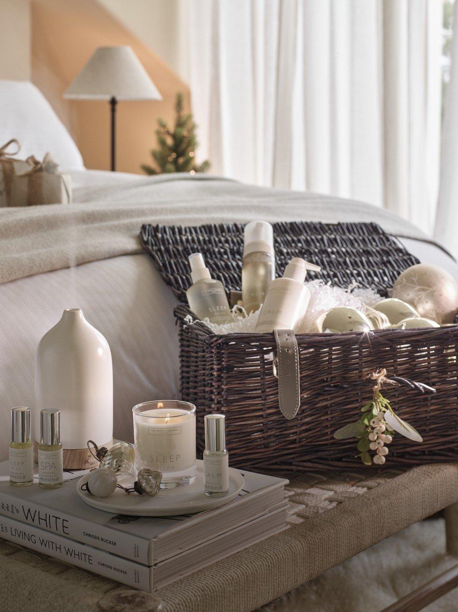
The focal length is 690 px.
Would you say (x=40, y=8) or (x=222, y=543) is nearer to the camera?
(x=222, y=543)

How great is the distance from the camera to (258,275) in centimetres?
106

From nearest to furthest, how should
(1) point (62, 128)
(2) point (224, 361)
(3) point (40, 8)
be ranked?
(2) point (224, 361)
(1) point (62, 128)
(3) point (40, 8)

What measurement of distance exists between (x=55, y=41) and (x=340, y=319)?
3505 millimetres

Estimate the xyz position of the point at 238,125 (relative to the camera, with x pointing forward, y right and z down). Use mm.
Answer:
(3928, 54, -1031)

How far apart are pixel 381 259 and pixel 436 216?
5.07 ft

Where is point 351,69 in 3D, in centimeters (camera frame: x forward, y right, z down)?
(317, 57, -109)

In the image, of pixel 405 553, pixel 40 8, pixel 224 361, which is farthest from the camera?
pixel 40 8

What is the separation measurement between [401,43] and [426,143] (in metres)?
0.46

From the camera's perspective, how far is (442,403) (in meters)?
0.98

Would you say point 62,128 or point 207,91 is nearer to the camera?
point 62,128

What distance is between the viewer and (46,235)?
1.20m

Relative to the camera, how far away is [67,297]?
1059mm

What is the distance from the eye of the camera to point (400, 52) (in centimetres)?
301

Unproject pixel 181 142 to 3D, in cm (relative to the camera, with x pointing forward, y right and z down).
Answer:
(390, -27, -93)

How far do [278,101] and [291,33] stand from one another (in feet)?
1.10

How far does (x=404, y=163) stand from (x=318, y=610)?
237 centimetres

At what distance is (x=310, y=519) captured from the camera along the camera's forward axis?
31.1 inches

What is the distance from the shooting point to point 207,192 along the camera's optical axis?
1815 mm

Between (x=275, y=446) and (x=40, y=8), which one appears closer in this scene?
(x=275, y=446)

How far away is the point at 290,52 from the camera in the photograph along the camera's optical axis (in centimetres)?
351

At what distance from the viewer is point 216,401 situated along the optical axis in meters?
0.90

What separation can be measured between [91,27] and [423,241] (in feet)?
9.30
